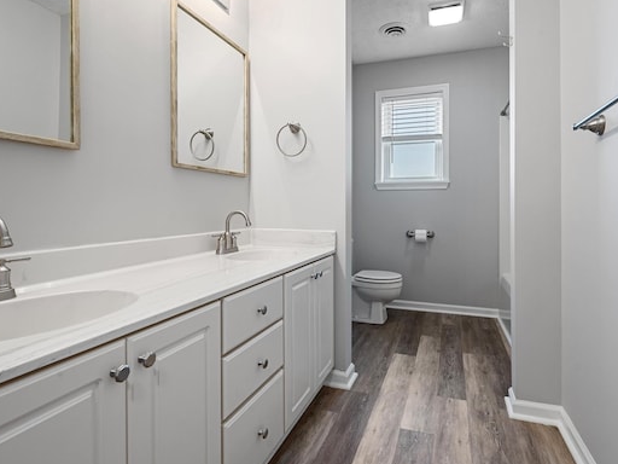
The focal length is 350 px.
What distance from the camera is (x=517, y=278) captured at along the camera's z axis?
167 cm

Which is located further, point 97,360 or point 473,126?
point 473,126

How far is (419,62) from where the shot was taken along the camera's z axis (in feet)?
11.1

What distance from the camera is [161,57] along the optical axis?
159 cm

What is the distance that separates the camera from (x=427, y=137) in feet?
11.2

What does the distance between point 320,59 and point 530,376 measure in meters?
2.02

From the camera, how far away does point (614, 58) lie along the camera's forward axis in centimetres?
107

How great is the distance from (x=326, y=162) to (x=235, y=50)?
851 millimetres

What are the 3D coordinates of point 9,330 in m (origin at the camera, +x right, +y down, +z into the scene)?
(-0.77, 0.25, 0.97)

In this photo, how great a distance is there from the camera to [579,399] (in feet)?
4.58

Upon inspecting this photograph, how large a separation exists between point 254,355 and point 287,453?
57cm

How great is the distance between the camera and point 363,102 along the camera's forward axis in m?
3.61

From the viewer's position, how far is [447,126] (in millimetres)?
3303

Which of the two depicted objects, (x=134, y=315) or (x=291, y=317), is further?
(x=291, y=317)

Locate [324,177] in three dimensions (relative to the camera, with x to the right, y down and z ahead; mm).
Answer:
(96, -326, 2055)

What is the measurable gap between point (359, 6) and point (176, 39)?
1.60 m

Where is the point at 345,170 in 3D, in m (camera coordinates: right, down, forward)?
(0.22, -0.36, 2.01)

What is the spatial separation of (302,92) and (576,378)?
1.97m

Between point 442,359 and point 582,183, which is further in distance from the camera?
point 442,359

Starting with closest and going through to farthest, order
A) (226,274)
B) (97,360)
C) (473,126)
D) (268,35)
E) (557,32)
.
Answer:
1. (97,360)
2. (226,274)
3. (557,32)
4. (268,35)
5. (473,126)

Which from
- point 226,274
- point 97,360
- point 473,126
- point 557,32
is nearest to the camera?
point 97,360

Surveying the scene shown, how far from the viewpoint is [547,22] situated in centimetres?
157

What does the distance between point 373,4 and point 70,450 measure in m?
2.96
